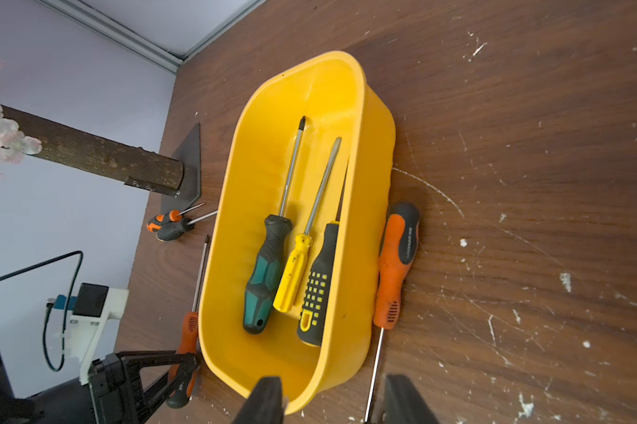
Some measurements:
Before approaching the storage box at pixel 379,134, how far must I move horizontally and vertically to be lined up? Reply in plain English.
Slide 4.3 cm to the right and 3.0 cm up.

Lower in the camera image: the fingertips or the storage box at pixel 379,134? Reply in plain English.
The fingertips are lower in the camera image.

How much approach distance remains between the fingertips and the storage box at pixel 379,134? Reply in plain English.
Roughly 17.7 cm ahead of the tips.

